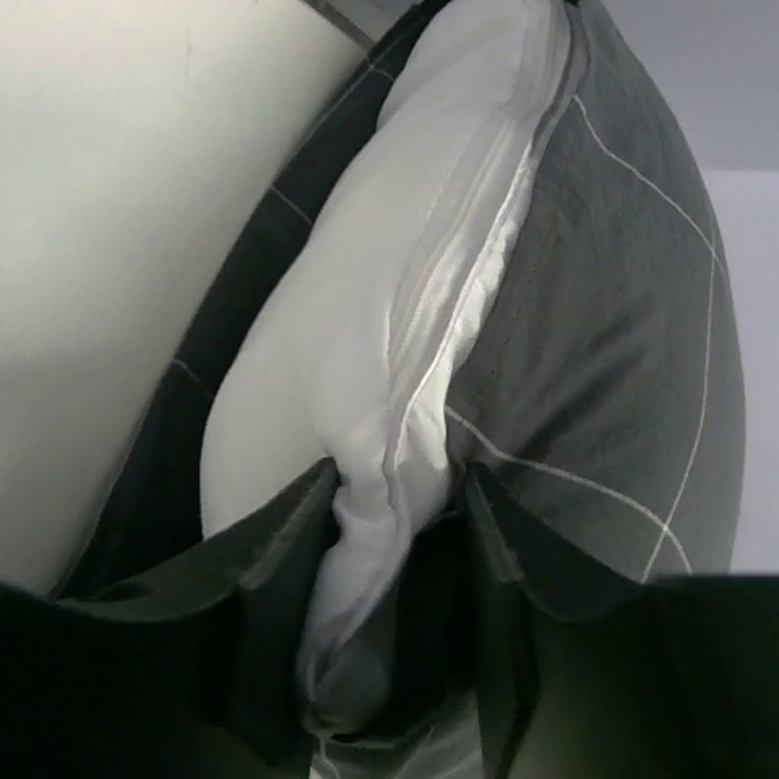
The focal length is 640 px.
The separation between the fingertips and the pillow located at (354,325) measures 3.8 centimeters.
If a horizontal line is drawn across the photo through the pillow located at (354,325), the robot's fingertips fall below it.
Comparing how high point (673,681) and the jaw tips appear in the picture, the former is lower.
